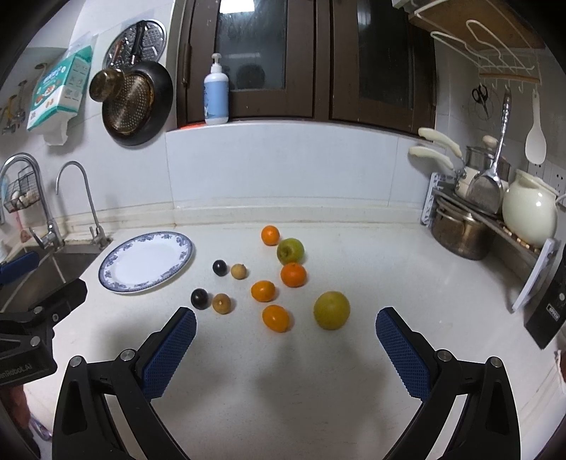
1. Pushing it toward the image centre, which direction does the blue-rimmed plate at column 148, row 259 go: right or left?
Right
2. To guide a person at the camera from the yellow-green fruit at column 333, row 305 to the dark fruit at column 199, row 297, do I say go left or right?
Left
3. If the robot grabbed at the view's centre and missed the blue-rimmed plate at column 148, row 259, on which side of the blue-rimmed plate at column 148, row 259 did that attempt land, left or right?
Right
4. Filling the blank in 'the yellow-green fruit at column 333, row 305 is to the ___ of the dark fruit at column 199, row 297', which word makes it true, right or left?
Right
